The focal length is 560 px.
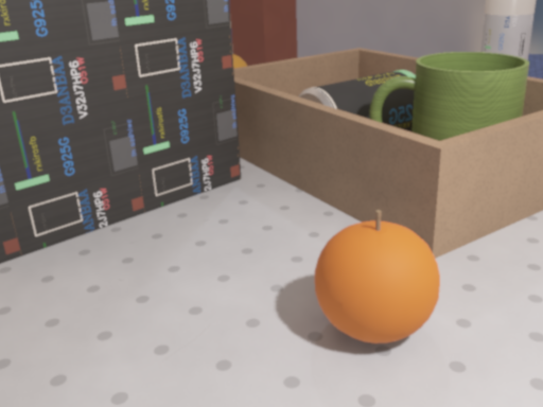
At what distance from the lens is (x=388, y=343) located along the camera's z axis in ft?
0.940

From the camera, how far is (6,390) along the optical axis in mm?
269

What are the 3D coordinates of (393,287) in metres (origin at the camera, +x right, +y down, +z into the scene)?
(0.056, 0.038, 0.256)

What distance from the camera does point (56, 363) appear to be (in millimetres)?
285

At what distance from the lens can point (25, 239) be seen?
0.384 metres

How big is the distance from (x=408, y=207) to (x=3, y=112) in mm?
264

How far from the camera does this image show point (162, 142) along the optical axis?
17.01 inches

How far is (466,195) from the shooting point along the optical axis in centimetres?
35.6

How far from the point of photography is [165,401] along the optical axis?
25.8cm

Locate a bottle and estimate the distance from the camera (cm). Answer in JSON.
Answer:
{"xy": [510, 6], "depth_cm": 63.2}

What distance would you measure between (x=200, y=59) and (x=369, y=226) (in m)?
0.222

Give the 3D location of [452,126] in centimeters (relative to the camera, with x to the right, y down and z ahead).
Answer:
(14.0, -5.9, 43.1)

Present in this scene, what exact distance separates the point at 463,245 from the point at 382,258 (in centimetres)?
13.7

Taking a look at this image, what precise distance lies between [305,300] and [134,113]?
19.1 cm

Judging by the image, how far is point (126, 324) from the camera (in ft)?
1.021
